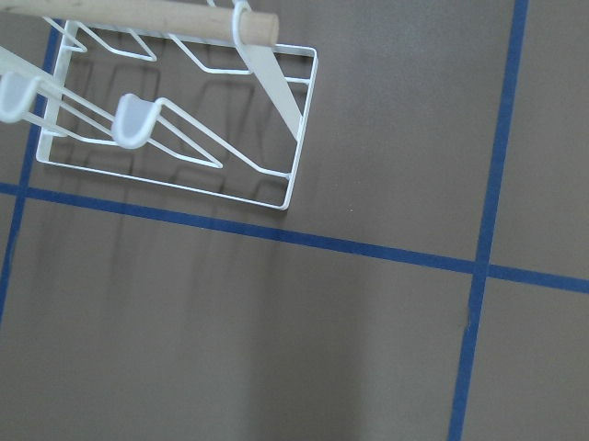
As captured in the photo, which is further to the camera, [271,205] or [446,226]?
[271,205]

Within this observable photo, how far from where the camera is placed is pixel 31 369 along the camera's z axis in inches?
14.75

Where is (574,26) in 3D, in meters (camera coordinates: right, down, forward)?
(0.212, -0.147, 0.321)

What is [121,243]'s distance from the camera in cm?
36.9

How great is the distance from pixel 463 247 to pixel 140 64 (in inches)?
12.30

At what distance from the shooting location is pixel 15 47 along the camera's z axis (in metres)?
0.40

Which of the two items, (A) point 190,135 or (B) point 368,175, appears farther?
(A) point 190,135

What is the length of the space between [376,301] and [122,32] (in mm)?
321

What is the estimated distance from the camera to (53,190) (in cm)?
38.2

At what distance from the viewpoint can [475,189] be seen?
0.33 meters

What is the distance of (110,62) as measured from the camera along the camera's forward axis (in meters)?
0.38

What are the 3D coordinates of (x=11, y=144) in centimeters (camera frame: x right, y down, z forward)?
(-26.3, -6.9, 39.2)

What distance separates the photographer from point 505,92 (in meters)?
0.33

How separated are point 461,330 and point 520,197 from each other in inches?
4.32

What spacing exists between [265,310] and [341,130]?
158mm

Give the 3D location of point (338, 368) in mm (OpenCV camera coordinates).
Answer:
(33, 117, 333)

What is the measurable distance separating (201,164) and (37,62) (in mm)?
189

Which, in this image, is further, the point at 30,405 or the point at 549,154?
the point at 30,405

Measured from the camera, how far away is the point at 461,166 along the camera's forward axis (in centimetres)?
32.8

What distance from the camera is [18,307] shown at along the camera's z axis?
14.99 inches

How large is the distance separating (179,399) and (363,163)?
9.67 inches
